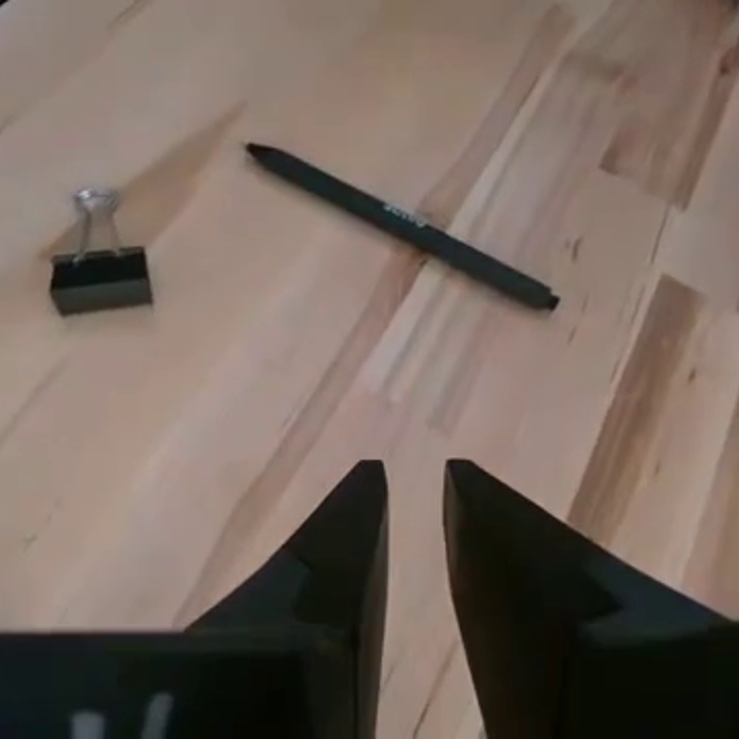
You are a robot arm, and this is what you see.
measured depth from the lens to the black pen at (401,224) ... 26.5 cm
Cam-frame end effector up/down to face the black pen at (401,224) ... Up
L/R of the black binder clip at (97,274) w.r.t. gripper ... Left
